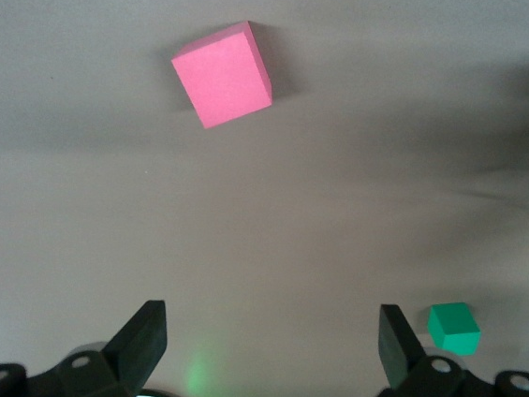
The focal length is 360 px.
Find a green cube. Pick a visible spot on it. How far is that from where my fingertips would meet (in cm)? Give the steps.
Where the fingertips would meet: at (273, 323), depth ≈ 16.4 cm
Green cube: at (454, 328), depth ≈ 48.7 cm
Ahead = object depth - fingertip depth = 48.7 - 16.4 = 32.3 cm
Right of the fingertips ≈ 22.4 cm
Down from the fingertips ≈ 12.9 cm
Distance = sqrt(ahead^2 + right^2 + down^2) = sqrt(32.3^2 + 22.4^2 + 12.9^2) = 41.4 cm
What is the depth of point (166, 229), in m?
0.422
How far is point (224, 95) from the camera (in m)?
0.284
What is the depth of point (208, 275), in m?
0.464
